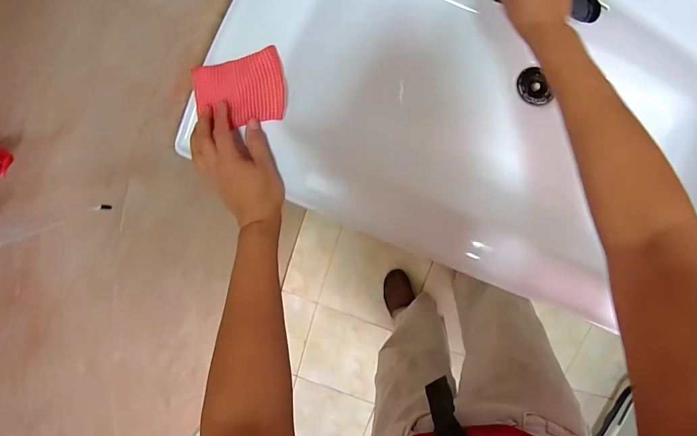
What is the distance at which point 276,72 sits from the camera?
46.3 cm

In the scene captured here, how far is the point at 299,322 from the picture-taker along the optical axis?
132.5 cm

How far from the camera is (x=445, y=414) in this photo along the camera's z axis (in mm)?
402

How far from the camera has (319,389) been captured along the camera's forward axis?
1382 millimetres

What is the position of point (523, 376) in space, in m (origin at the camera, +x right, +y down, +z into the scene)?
(0.253, 0.236, 0.541)

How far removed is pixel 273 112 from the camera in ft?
1.544

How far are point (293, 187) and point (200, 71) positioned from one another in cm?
19.5

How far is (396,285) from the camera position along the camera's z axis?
4.075ft

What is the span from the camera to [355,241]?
1301 millimetres

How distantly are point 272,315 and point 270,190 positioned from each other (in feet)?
0.451

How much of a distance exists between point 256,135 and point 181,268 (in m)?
0.293

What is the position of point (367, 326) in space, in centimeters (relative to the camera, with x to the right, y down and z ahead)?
(5.7, 35.6, 134.4)

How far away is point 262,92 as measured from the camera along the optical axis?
1.533ft

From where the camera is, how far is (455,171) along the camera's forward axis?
513 mm

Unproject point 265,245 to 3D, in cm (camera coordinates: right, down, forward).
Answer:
(-9.0, 2.8, 44.1)
